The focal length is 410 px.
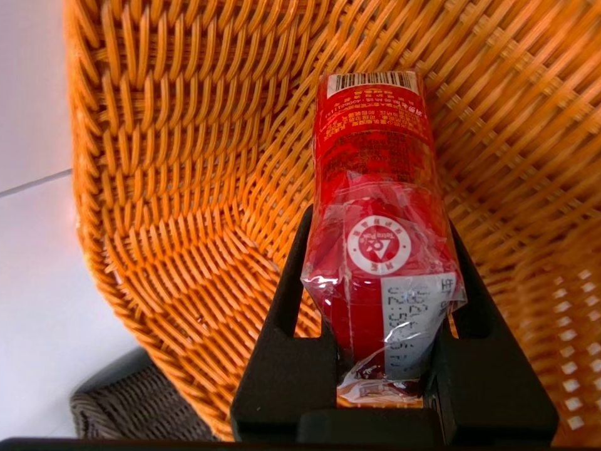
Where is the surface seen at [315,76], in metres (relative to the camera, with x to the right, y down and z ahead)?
(0.007, -0.068, 0.185)

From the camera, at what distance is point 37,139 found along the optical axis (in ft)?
0.563

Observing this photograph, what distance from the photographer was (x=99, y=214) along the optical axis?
204 millimetres

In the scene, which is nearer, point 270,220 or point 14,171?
point 14,171

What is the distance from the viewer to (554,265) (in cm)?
13.7

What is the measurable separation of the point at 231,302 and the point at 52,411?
31.1 centimetres

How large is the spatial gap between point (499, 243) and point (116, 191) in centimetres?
17.3

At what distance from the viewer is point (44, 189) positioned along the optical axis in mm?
194

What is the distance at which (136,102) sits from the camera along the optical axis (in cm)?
16.5

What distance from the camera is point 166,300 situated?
23.9 cm

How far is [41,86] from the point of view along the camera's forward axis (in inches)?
6.14

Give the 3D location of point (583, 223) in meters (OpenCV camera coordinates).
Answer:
(0.099, -0.001, 0.134)

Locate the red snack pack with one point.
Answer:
[379,207]

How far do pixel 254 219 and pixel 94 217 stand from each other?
86 millimetres

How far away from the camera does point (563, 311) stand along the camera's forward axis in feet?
0.398

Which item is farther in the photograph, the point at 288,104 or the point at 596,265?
the point at 288,104

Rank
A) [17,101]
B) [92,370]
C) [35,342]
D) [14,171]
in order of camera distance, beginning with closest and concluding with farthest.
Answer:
[17,101]
[14,171]
[35,342]
[92,370]

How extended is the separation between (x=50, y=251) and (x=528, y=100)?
241 millimetres
